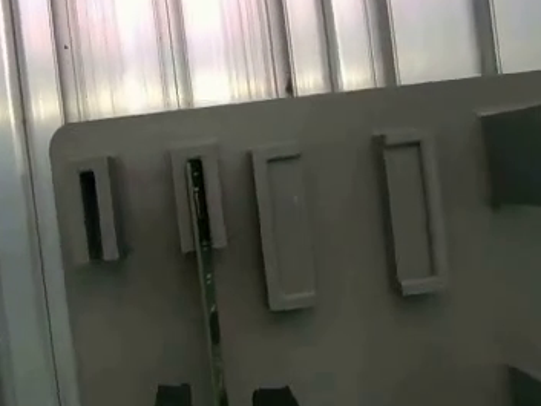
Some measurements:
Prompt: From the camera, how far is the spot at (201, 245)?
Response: Approximately 206 mm.

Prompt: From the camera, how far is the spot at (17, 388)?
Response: Approximately 224 mm.

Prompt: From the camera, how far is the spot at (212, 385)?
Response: Approximately 221 mm.

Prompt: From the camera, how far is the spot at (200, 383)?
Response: Approximately 224 mm.

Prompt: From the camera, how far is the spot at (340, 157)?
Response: Approximately 229 mm.

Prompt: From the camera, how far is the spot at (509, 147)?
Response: Approximately 221 mm.

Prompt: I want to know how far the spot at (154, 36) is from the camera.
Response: About 226 mm.

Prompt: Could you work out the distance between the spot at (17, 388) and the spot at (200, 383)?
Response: The distance is about 71 mm.

